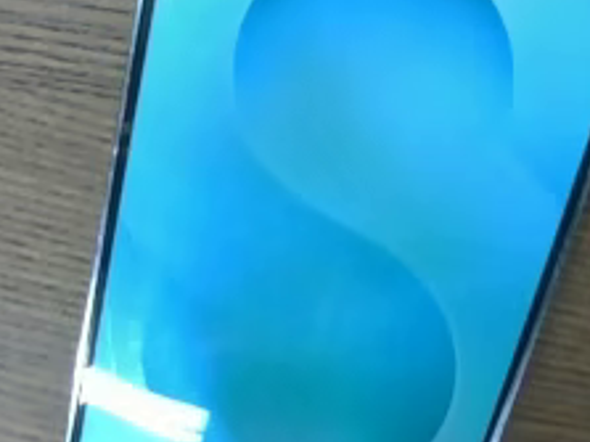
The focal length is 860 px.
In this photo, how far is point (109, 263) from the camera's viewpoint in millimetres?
144

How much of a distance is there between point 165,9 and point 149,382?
6.2 cm

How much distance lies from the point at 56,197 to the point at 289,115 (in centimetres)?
4.3

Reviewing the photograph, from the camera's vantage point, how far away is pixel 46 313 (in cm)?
15.4

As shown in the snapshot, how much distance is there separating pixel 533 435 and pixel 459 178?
0.174 ft

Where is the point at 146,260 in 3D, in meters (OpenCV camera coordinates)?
(-0.023, 0.006, 0.142)

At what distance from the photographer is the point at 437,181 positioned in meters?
0.129

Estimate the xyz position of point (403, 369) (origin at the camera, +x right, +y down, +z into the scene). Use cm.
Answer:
(1.8, 2.4, 14.2)

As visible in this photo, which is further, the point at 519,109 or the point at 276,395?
the point at 276,395

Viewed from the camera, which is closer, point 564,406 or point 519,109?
point 519,109

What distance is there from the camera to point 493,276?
0.439 feet

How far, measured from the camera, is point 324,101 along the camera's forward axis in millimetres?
128

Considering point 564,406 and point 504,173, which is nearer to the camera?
point 504,173

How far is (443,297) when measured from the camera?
13.6cm

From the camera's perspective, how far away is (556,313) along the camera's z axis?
142 mm

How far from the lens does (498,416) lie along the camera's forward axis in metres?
0.146

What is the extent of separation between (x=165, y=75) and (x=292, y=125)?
2.0 centimetres

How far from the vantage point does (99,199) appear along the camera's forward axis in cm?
14.5

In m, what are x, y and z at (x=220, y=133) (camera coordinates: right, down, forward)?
(-0.011, -0.013, 0.132)
